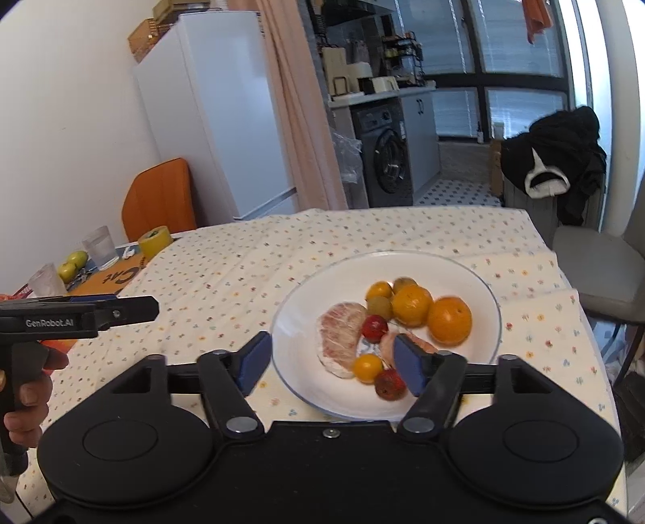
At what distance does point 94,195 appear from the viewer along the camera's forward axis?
3.331ft

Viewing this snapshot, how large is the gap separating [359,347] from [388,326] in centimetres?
3.5

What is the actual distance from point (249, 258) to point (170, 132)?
3.258 feet

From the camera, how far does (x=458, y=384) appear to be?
0.071 metres

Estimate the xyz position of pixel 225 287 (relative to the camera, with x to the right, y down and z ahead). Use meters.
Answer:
(-0.152, 0.030, 0.413)

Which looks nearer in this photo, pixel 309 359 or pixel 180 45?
pixel 309 359

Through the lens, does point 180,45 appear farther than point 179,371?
Yes

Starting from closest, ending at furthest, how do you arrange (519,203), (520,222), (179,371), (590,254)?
1. (179,371)
2. (520,222)
3. (590,254)
4. (519,203)

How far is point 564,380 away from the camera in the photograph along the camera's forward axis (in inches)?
7.17

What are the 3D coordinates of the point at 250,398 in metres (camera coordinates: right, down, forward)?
(-0.073, 0.119, 0.247)

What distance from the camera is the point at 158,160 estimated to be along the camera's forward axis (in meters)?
1.229

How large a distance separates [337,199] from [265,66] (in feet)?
2.309

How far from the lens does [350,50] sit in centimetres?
208.4

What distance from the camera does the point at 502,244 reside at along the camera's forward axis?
361 mm

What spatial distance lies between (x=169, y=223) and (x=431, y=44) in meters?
2.548

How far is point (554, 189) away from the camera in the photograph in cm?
81.2

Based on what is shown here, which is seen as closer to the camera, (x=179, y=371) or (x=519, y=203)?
(x=179, y=371)

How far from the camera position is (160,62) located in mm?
852

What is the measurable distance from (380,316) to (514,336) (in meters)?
0.132

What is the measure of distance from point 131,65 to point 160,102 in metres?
0.363

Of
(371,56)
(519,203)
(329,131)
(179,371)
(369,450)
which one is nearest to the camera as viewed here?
(369,450)

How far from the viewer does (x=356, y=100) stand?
1.465 metres

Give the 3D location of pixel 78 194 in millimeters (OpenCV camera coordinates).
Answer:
(-1117, -322, 949)
